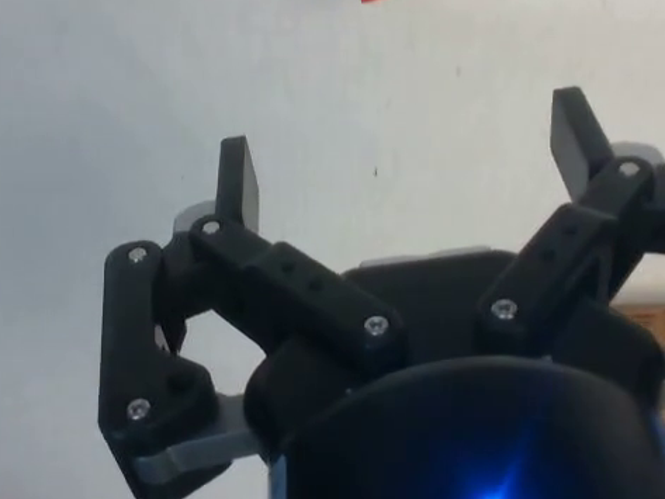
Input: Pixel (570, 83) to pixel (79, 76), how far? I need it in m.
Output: 0.239
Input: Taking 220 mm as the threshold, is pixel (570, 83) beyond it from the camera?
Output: Yes.
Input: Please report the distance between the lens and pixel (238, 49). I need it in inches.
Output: 15.8
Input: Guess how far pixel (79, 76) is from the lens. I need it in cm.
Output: 40.4
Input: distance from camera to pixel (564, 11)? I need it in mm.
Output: 406
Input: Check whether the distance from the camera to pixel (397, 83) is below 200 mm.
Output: No.
